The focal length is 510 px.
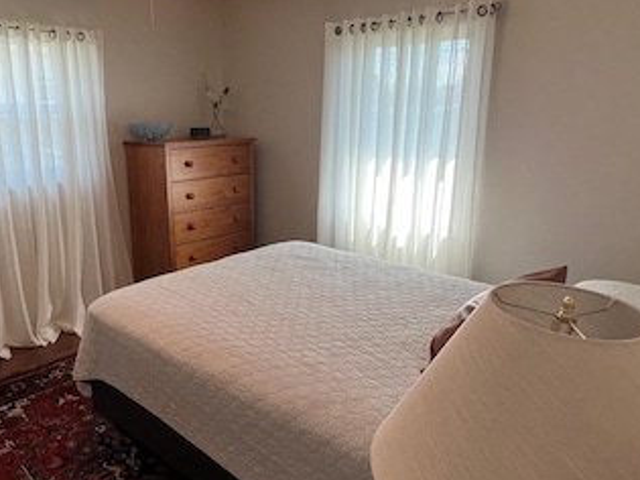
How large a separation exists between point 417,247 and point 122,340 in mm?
2049

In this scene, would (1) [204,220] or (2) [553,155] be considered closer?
(2) [553,155]

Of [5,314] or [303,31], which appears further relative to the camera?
[303,31]

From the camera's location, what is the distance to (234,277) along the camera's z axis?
2.57 metres

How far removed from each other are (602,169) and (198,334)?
2.21 m

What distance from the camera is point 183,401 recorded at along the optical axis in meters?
1.79

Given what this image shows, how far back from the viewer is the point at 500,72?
3.06m

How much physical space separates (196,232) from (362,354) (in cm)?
223

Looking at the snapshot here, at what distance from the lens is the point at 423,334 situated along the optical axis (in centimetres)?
207

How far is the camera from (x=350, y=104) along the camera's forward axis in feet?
11.6

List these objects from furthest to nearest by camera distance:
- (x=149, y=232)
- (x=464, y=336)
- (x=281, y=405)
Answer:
(x=149, y=232) → (x=281, y=405) → (x=464, y=336)

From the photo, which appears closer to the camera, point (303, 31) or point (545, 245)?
point (545, 245)

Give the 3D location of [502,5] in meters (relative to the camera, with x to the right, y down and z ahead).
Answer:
(0.95, -1.27, 2.98)

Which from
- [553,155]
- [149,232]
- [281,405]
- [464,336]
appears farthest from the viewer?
[149,232]

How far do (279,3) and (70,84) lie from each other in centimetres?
166

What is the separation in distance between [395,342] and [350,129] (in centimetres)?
196

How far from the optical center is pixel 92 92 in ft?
10.8

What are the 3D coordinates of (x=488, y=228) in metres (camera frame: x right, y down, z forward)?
(0.96, -0.06, 3.24)

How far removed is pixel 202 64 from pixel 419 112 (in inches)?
75.7

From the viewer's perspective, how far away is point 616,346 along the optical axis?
1.92 ft

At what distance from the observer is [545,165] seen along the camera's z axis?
301 centimetres

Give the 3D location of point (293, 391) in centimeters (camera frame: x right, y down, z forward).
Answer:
(-10, 48, 161)

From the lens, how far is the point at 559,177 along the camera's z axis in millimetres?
2976
